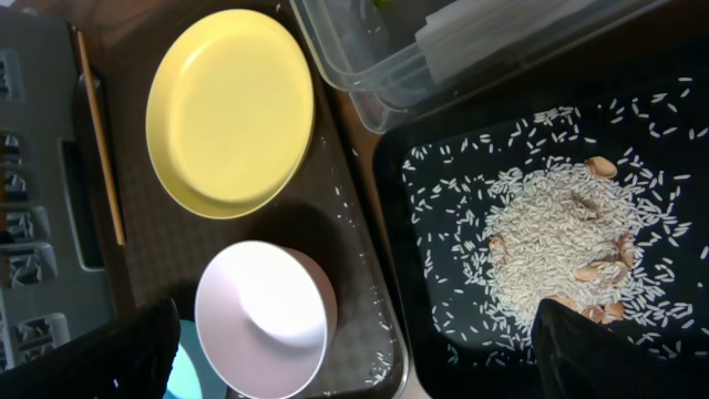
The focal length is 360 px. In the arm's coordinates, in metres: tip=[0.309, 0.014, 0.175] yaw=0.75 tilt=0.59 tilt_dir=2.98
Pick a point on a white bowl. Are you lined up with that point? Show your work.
White bowl: at (264, 305)
Spot straight below the gripper: (445, 251)
Offset right in the picture ≈ -0.154 m
Offset up in the picture ≈ -0.056 m
Picture right, in the arm's axes = (cos(yaw), sin(yaw)) = (cos(0.75), sin(0.75)) = (0.732, 0.682)
Picture up, in the arm's axes = (-sin(yaw), cos(yaw)) = (-0.682, 0.732)
Move = offset right * picture right + offset up * picture up = -0.154 * (0.732, 0.682) + (-0.056) * (-0.682, 0.732) = (-0.075, -0.146) m
New position = tip + move = (0.309, 0.014) + (-0.075, -0.146) = (0.234, -0.132) m
Distance to move = sqrt((-0.075)^2 + (-0.146)^2) = 0.164 m
Lined up (within 0.02 m)? 0.164 >= 0.02, so no
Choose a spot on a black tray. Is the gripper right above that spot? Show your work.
Black tray: at (672, 154)
Spot straight below the gripper: (445, 251)
Offset right in the picture ≈ 0.132 m
Offset up in the picture ≈ 0.064 m
Picture right, in the arm's axes = (cos(yaw), sin(yaw)) = (cos(0.75), sin(0.75)) = (0.732, 0.682)
Picture up, in the arm's axes = (-sin(yaw), cos(yaw)) = (-0.682, 0.732)
Move = offset right * picture right + offset up * picture up = 0.132 * (0.732, 0.682) + 0.064 * (-0.682, 0.732) = (0.053, 0.137) m
New position = tip + move = (0.309, 0.014) + (0.053, 0.137) = (0.362, 0.151) m
Distance to move = sqrt(0.053^2 + 0.137^2) = 0.147 m
Lined up (within 0.02 m)? 0.147 >= 0.02, so no
